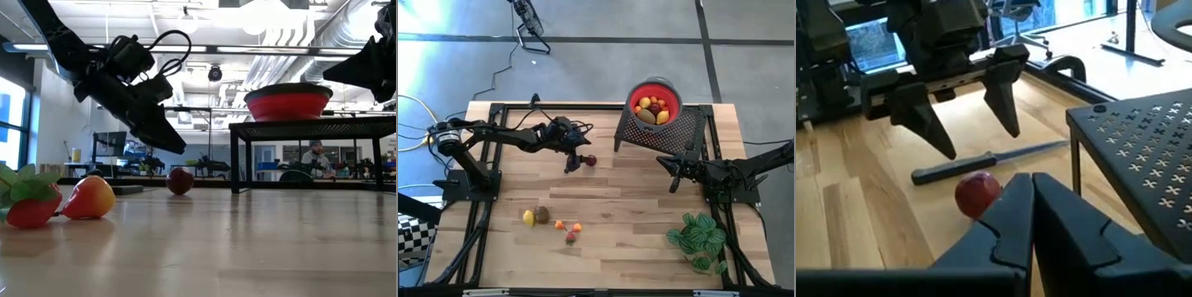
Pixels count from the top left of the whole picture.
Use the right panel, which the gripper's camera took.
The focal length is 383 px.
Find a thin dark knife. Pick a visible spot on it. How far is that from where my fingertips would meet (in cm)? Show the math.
Where the fingertips would meet: pixel (1037, 185), depth: about 10.9 cm
Thin dark knife: pixel (986, 160), depth: about 48.1 cm
Forward = object depth - fingertip depth = 48.1 - 10.9 = 37.2 cm
Right of the fingertips: about -2.8 cm
Down from the fingertips: about 3.2 cm
Straight-line distance = sqrt(forward^2 + right^2 + down^2) = sqrt(37.2^2 + (-2.8)^2 + 3.2^2) = 37.4 cm
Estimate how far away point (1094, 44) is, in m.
3.838
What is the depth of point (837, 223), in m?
0.413
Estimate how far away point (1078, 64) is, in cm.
71.6
